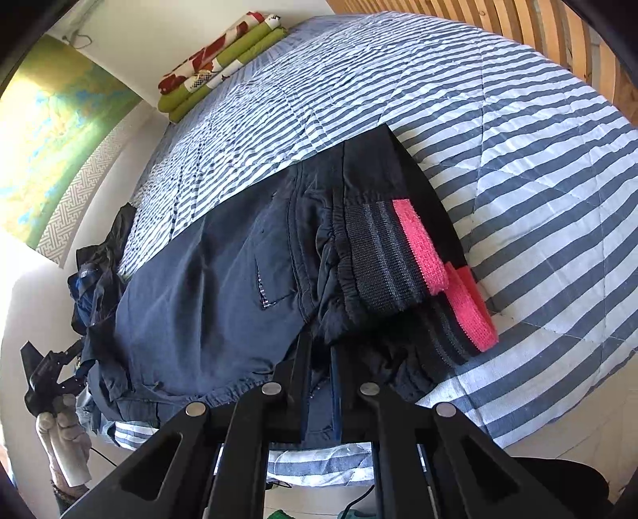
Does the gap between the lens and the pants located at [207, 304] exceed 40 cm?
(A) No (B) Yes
A

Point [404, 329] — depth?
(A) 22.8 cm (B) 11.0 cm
B

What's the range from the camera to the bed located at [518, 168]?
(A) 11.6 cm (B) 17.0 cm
A

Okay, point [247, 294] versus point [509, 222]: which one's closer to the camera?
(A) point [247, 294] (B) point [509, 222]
B

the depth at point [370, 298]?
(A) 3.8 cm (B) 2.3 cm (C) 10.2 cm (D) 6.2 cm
C

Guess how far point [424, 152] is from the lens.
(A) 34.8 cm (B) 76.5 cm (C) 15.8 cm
C

